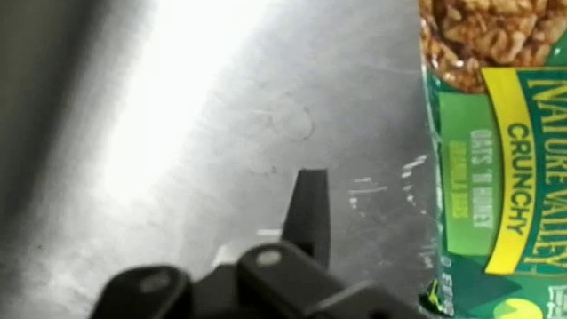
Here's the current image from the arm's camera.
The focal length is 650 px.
**What's the distance to the point at column 435, row 112 from the camera position? Roughly is fine.**
About 16 cm.

**What's the distance to the green snack packet seen at column 507, row 176 from the camera position? Roughly is fine.**
About 17 cm.

**What's the distance to the point at column 411, row 50 from the camera position? Roughly is fine.**
About 18 cm.

